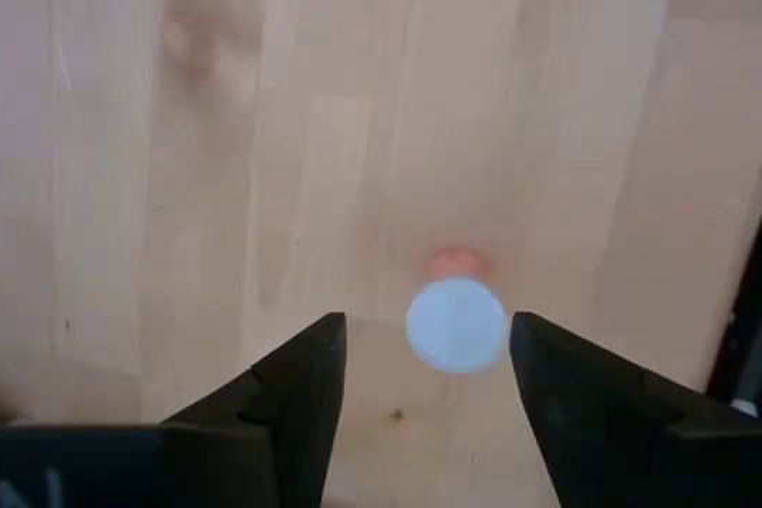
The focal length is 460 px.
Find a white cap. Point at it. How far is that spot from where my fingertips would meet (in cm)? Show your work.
Where the fingertips would meet: pixel (424, 339), depth ≈ 11.0 cm
White cap: pixel (459, 325), depth ≈ 11.2 cm
Ahead = object depth − fingertip depth = 11.2 − 11.0 = 0.2 cm
Right of the fingertips ≈ 0.9 cm
Down from the fingertips ≈ -0.3 cm
Total distance = √(ahead² + right² + down²) = √(0.2² + 0.9² + (-0.3)²) = 1.0 cm
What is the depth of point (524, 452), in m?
0.188
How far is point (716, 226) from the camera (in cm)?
16.0
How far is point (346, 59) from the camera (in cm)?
16.7
